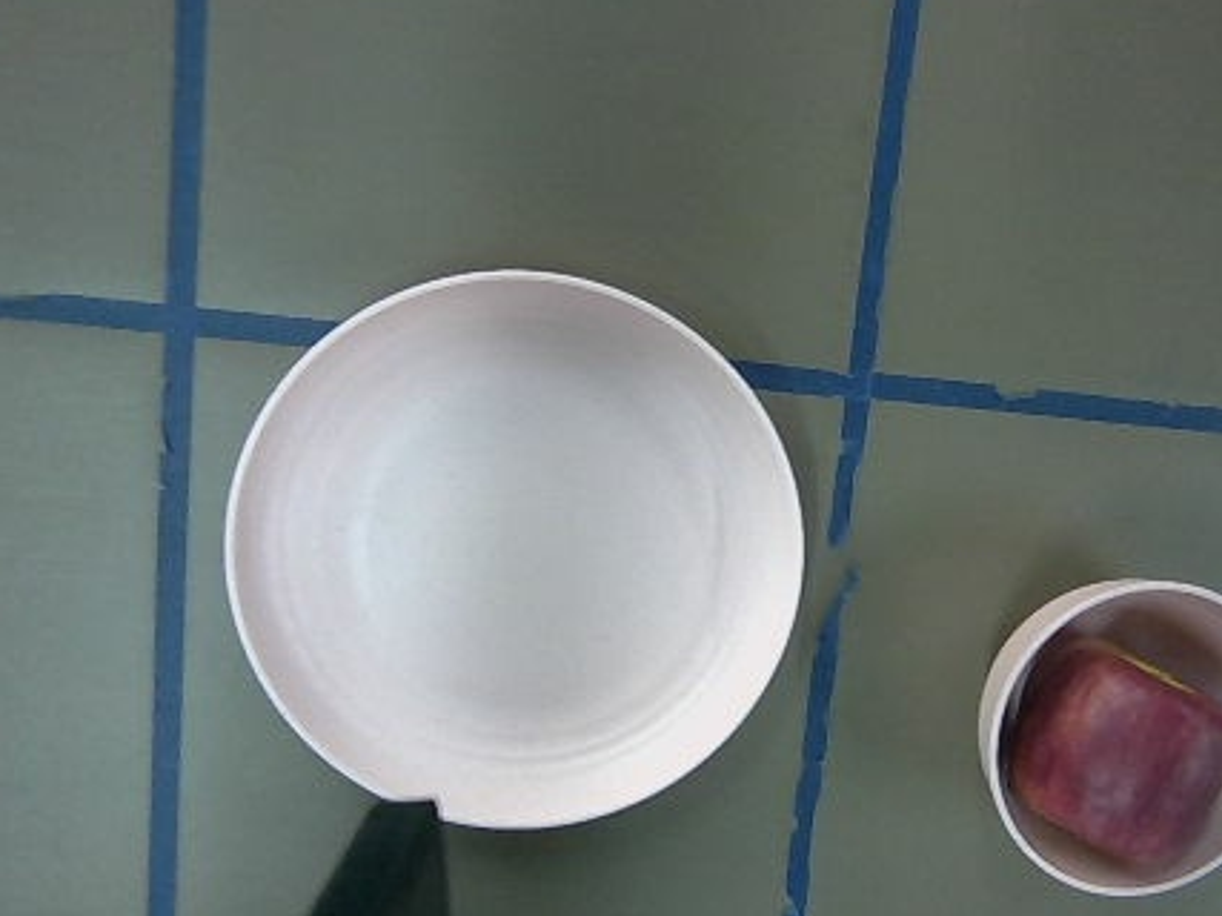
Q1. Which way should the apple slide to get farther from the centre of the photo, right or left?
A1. right

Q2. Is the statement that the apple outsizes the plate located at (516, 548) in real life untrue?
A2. yes

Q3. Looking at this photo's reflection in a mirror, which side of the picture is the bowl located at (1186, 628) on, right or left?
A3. left

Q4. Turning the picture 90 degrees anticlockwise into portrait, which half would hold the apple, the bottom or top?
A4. top

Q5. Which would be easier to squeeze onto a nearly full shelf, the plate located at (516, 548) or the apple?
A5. the apple

